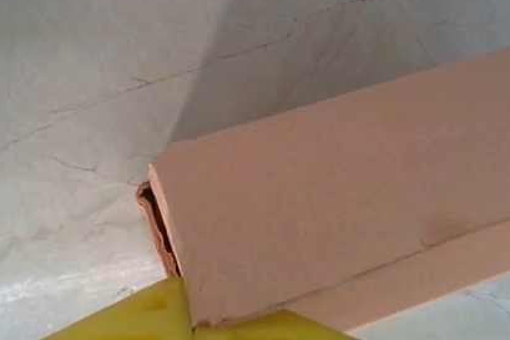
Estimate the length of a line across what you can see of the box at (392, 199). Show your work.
Real size ≈ 4.4 cm
Opposite edges: (361, 91), (422, 301)
Size in the image = √((422 − 361)² + (301 − 91)²) = 219 px
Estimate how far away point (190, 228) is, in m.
0.085
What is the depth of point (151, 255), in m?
0.201
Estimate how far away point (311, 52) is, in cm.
20.2
